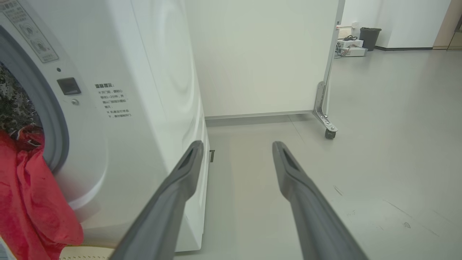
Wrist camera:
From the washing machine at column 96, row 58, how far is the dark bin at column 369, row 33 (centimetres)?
437.0

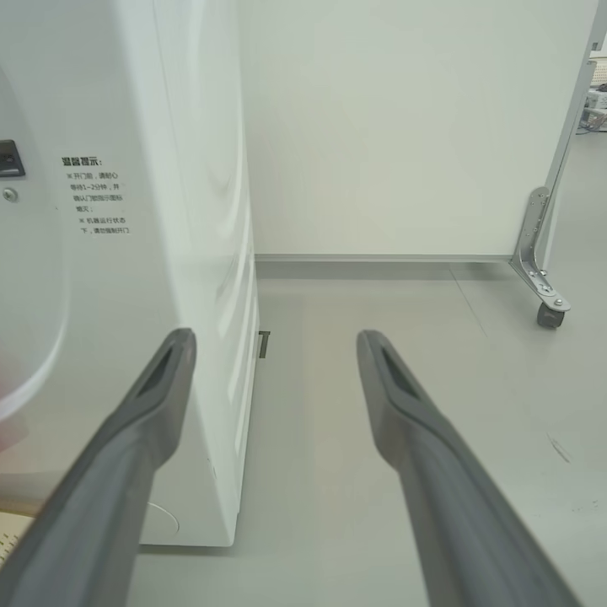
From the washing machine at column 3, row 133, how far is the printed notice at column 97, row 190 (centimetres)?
6.3

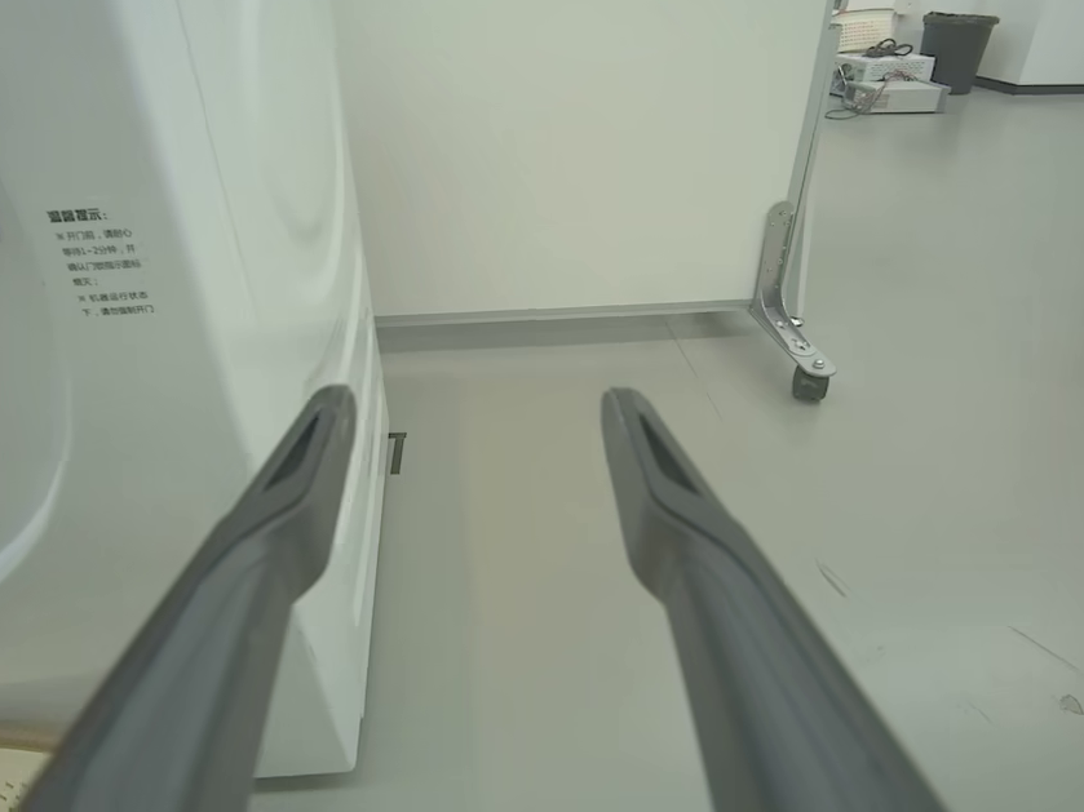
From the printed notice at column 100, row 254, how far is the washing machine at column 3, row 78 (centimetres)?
6.5

